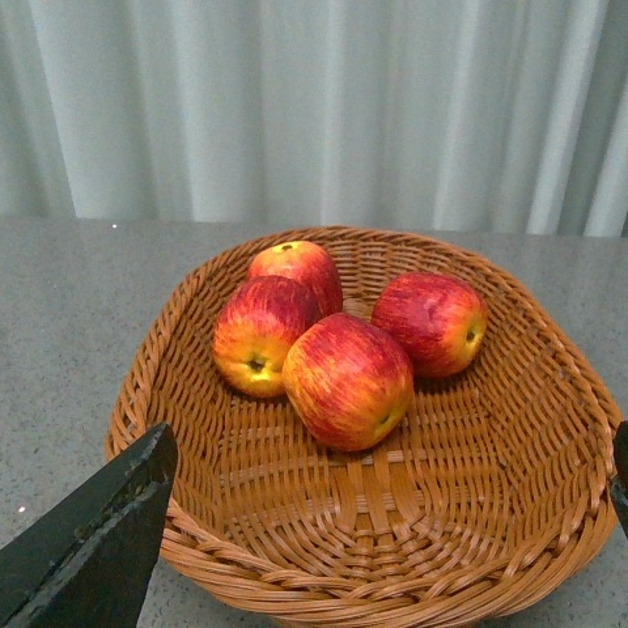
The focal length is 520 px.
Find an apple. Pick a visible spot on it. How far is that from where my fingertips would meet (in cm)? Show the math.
Where the fingertips would meet: pixel (385, 432), depth ≈ 10.2 cm
Apple: pixel (347, 373), depth ≈ 26.0 cm
Forward = object depth − fingertip depth = 26.0 − 10.2 = 15.8 cm
Right of the fingertips ≈ -0.5 cm
Down from the fingertips ≈ 0.4 cm
Distance = √(forward² + right² + down²) = √(15.8² + (-0.5)² + 0.4²) = 15.8 cm
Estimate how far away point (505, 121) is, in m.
0.61
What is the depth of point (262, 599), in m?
0.16
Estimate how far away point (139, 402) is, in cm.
24.5
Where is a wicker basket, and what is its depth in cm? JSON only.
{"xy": [452, 523], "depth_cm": 25.1}
